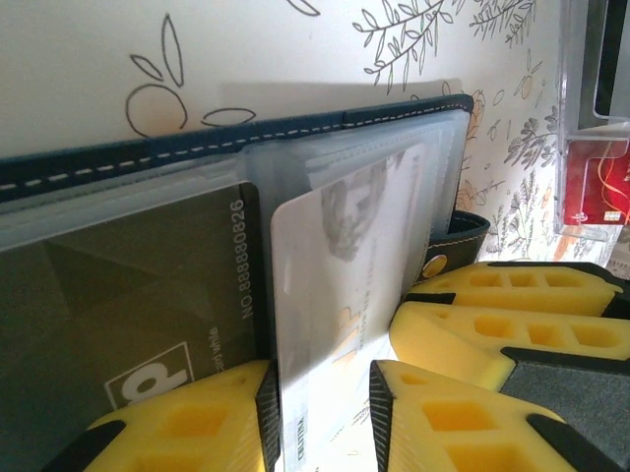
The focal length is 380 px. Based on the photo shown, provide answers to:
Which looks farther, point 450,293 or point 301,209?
point 450,293

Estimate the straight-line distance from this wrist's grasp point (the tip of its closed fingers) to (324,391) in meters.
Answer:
0.011

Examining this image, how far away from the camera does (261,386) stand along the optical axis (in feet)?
0.244

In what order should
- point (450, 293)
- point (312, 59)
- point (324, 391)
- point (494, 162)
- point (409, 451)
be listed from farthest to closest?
point (494, 162) → point (450, 293) → point (324, 391) → point (312, 59) → point (409, 451)

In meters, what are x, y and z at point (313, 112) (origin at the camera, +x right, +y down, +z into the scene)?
(-0.001, -0.027, 0.085)

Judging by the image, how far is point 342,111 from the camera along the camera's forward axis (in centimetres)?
9.0

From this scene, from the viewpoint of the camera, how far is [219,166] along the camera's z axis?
67 mm

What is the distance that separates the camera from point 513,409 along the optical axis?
6.4cm

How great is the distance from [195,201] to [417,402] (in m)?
0.052

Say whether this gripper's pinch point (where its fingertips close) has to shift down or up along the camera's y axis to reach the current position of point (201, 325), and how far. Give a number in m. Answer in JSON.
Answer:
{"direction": "up", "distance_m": 0.018}

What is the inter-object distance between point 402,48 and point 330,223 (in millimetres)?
54

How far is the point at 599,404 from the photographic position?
8.5cm

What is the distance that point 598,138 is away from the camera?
0.202 metres

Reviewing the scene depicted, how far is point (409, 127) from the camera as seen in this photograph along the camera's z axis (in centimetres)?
9.5

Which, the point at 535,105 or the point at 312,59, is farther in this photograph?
the point at 535,105

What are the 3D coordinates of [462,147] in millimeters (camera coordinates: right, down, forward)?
(44, -27, 117)

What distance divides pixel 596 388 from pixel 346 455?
10.8 cm

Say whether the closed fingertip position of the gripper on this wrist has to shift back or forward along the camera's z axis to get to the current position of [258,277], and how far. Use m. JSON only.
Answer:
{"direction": "back", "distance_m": 0.018}

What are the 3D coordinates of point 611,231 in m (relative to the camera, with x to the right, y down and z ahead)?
(0.382, -0.007, 0.493)

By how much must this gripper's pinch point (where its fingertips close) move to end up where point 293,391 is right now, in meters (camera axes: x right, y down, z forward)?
(-0.007, 0.002, -0.005)

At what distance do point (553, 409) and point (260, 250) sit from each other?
78 mm

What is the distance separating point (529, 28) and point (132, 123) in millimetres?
148

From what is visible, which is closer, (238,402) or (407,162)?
(238,402)

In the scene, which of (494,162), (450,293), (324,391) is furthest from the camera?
(494,162)

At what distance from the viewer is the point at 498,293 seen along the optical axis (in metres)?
0.120

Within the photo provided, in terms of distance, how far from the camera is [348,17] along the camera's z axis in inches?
3.24

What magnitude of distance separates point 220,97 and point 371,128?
0.123ft
